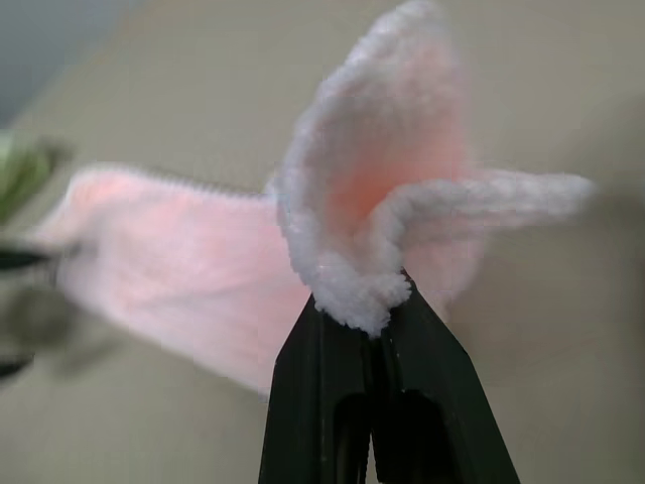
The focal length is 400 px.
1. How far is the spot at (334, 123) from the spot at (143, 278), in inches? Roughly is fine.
10 inches
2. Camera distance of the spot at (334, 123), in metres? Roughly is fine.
0.08 metres
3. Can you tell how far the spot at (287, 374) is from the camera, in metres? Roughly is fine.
0.06 metres
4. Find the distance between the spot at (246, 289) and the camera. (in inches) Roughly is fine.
9 inches
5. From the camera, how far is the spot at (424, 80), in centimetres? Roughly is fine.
9 centimetres
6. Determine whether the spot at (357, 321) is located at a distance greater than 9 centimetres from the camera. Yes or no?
No
